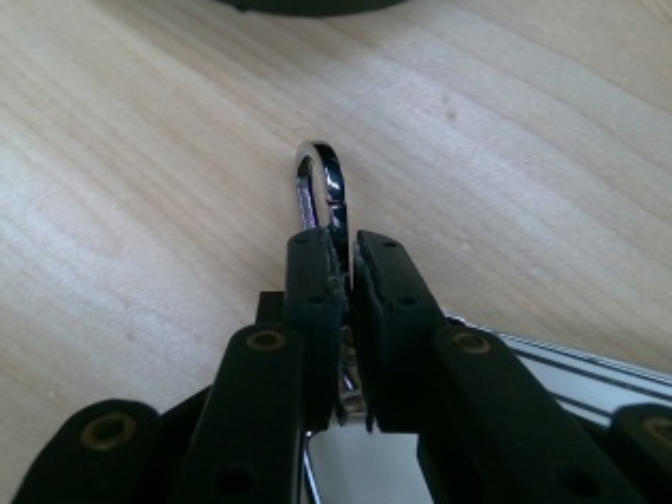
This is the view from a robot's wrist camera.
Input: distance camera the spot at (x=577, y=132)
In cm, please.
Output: About 12.8 cm from the camera.
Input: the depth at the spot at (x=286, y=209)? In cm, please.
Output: The depth is 11.7 cm.
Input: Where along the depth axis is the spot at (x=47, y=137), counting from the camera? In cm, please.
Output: I'd say 11.0 cm.
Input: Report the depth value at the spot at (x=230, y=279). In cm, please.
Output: It's 11.8 cm away.
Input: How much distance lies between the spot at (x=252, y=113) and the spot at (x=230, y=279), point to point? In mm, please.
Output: I'd say 43 mm.
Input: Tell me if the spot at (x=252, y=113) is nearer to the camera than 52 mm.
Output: No
